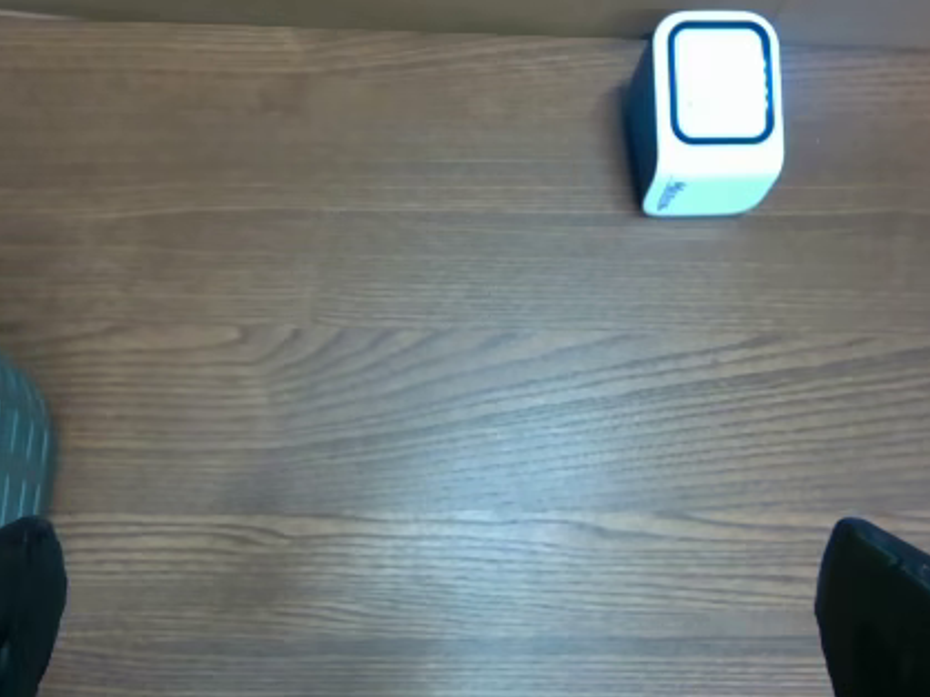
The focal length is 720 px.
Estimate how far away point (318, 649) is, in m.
0.421
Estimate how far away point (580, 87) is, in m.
0.570
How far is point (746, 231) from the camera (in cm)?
53.4
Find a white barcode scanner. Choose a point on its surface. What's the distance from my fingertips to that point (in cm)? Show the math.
Where the fingertips would meet: at (424, 559), depth ≈ 9.5 cm
White barcode scanner: at (704, 92), depth ≈ 48.5 cm
Forward = object depth − fingertip depth = 48.5 − 9.5 = 39.0 cm
Right of the fingertips ≈ 18.5 cm
Down from the fingertips ≈ -17.7 cm
Total distance = √(forward² + right² + down²) = √(39.0² + 18.5² + (-17.7)²) = 46.7 cm
